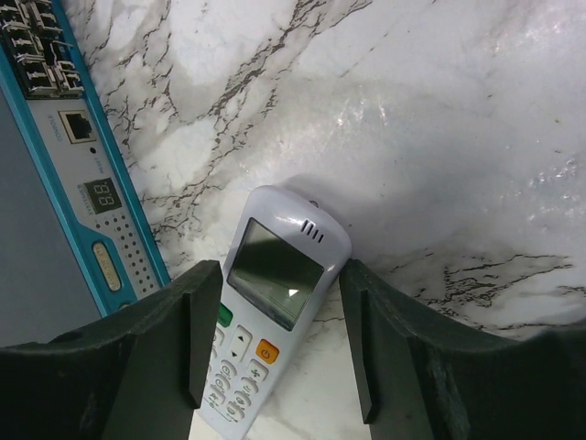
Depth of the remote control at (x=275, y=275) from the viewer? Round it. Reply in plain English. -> About 14 cm.
